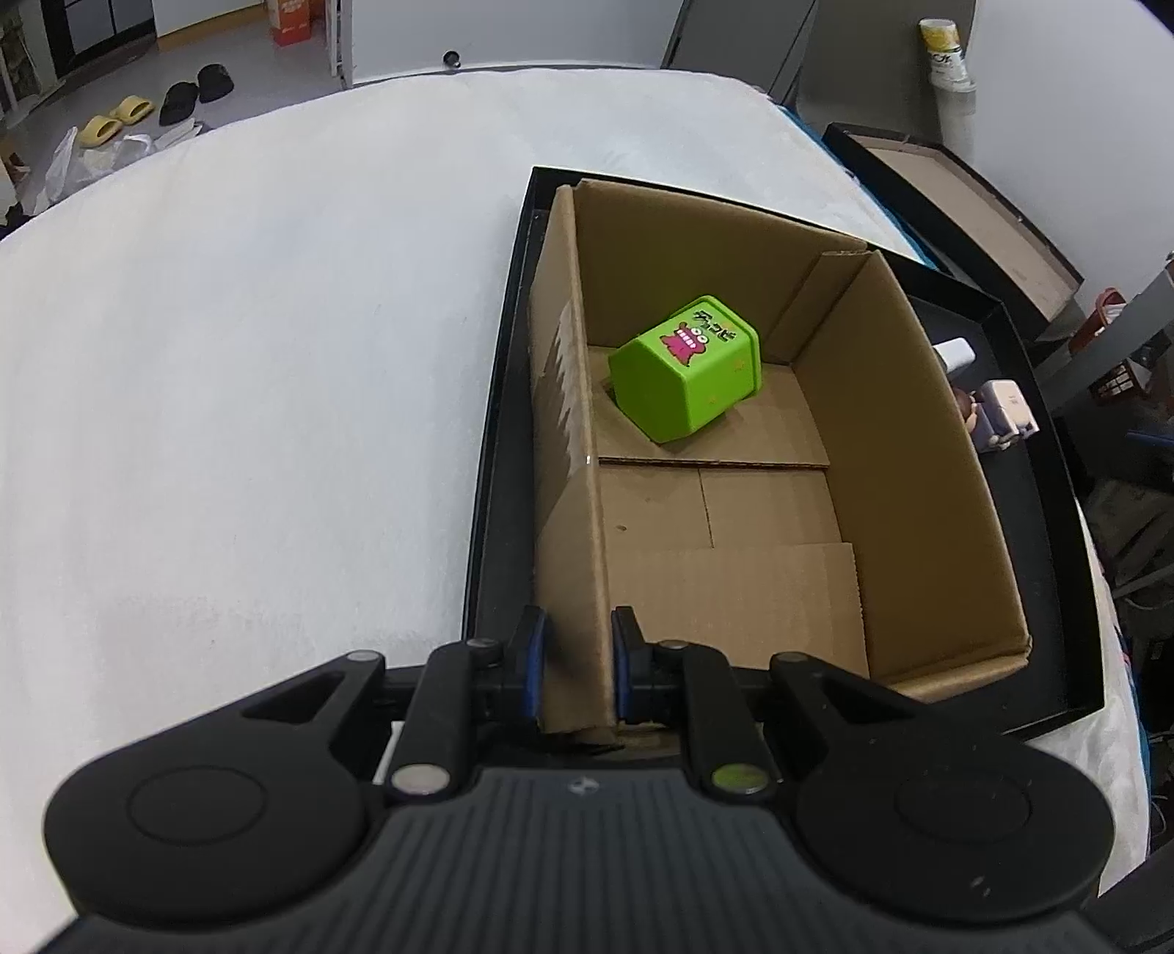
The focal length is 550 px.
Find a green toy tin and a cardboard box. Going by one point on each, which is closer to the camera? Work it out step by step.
Green toy tin: at (687, 379), depth ≈ 21.2 cm
Cardboard box: at (734, 514), depth ≈ 24.5 cm
Comparison: 21.2 < 24.5
Answer: green toy tin
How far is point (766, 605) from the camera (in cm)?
22.4
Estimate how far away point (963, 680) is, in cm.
14.4
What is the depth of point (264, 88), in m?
1.093
